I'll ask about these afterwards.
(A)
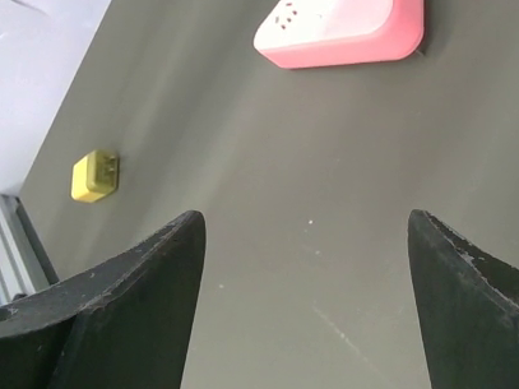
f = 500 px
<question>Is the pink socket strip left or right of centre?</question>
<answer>right</answer>
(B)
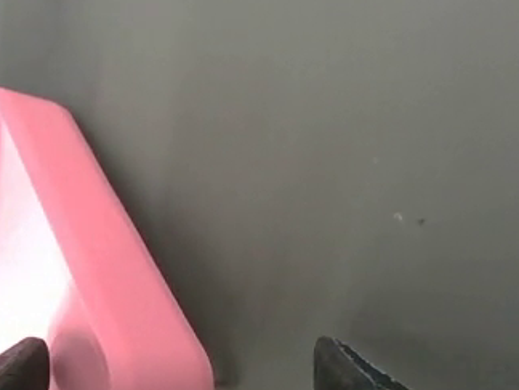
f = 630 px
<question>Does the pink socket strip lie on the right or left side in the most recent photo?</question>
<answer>left</answer>
